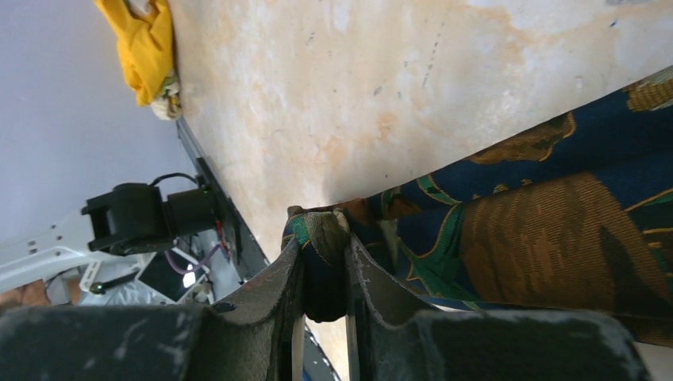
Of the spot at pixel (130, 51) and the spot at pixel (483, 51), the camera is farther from the spot at pixel (130, 51).
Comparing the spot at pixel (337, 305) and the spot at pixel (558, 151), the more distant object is the spot at pixel (337, 305).
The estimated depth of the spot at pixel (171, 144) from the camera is 73.0 cm.
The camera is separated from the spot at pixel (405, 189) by 13.6 cm.
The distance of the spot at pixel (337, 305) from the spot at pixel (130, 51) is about 56.1 cm.
